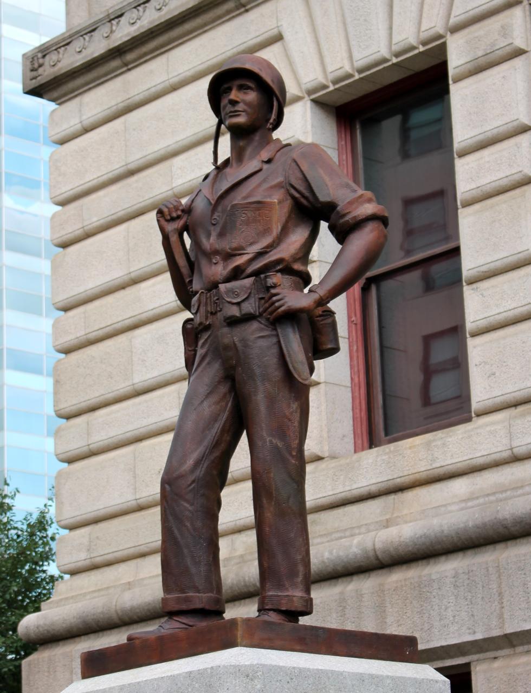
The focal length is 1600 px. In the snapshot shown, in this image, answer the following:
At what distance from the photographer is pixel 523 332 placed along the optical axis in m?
11.7

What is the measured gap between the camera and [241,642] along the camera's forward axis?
7168 millimetres

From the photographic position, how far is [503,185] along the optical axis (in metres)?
12.2

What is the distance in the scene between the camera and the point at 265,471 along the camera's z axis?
25.7ft

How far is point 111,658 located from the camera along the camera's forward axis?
774cm

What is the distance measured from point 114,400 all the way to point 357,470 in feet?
11.3

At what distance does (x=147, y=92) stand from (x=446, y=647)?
6.79 metres

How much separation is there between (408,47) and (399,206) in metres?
1.33

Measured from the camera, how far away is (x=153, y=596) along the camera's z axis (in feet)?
45.4

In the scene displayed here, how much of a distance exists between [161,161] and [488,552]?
5.81m

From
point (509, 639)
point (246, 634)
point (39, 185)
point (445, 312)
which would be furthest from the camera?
point (39, 185)

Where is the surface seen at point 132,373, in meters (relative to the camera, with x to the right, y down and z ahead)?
(-1.25, 0.26, 15.10)

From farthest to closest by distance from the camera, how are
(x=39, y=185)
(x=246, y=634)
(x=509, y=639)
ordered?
(x=39, y=185)
(x=509, y=639)
(x=246, y=634)

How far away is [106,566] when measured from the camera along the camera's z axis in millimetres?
14969

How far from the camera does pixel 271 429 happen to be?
7.89m

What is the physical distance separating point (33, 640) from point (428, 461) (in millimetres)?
5130

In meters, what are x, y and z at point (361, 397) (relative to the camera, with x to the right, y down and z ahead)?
(0.81, 0.43, 13.53)

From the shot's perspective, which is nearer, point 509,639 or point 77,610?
point 509,639

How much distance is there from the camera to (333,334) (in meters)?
8.20

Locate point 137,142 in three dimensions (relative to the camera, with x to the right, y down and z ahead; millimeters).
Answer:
(-1253, -1999, 15672)

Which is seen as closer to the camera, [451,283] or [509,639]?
[509,639]

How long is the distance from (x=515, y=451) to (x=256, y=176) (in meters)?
3.92

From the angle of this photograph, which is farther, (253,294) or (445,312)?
(445,312)
